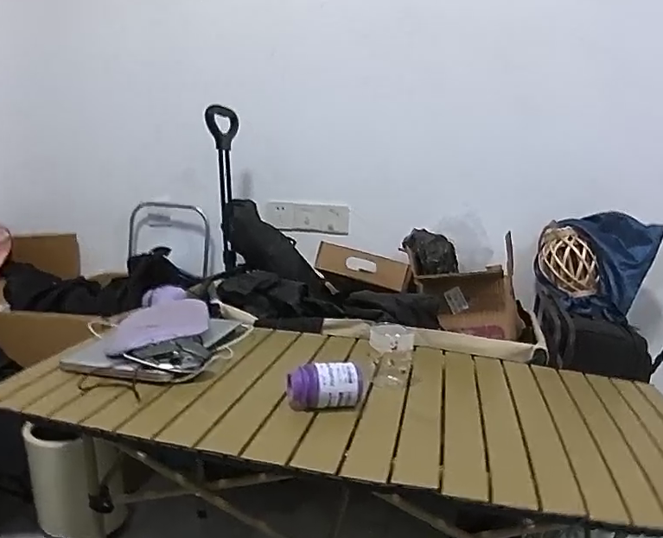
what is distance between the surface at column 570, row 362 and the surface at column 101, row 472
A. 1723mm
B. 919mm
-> B
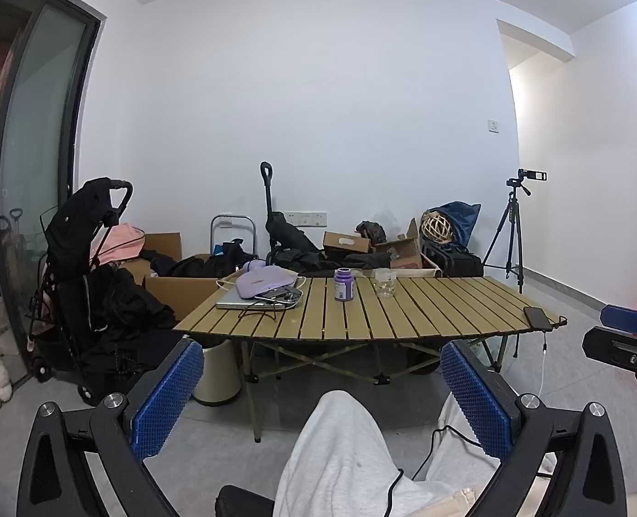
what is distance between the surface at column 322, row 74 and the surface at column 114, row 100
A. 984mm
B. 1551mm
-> B
